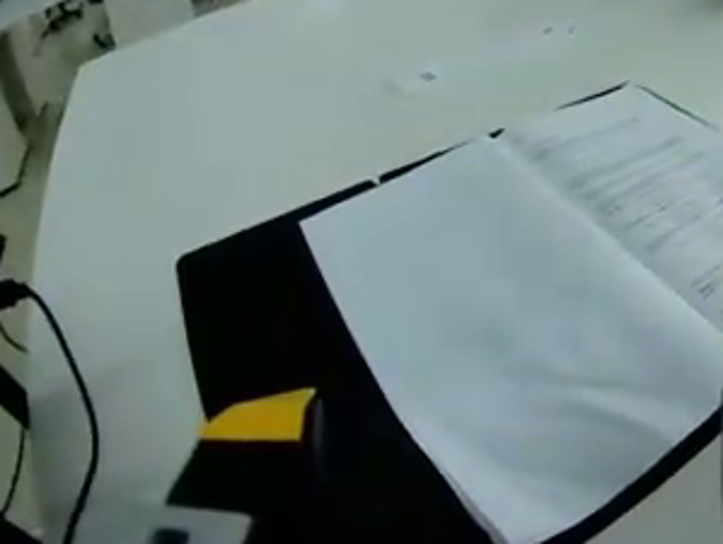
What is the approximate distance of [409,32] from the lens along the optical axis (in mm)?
655

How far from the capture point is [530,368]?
0.915ft

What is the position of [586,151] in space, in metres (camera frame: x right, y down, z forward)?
(0.189, -0.101, 0.390)

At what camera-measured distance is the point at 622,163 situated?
37.0 centimetres

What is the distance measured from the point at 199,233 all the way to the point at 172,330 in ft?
0.333

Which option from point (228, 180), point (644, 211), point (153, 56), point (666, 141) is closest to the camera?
point (644, 211)

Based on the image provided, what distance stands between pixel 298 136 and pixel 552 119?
254 mm

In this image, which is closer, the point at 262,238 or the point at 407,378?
the point at 407,378

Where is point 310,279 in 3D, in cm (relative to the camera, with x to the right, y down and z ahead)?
(-3.7, 0.6, 36.9)

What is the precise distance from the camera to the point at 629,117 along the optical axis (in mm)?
416

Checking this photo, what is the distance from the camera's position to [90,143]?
1.982 feet

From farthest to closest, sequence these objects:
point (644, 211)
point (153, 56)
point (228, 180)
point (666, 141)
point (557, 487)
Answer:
point (153, 56)
point (228, 180)
point (666, 141)
point (644, 211)
point (557, 487)

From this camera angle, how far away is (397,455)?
26.6 centimetres

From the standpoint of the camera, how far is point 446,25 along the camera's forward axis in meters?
0.656

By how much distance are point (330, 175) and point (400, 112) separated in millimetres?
115

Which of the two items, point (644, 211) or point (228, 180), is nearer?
point (644, 211)

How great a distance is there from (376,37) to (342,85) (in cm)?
14.5

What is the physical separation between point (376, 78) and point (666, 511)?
20.63 inches

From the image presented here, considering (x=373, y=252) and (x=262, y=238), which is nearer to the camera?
(x=373, y=252)

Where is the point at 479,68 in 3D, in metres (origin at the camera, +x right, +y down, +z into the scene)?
(0.131, -0.234, 0.542)

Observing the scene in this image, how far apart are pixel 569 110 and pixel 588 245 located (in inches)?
7.22

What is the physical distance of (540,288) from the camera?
31.3cm

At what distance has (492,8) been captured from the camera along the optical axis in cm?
68.3
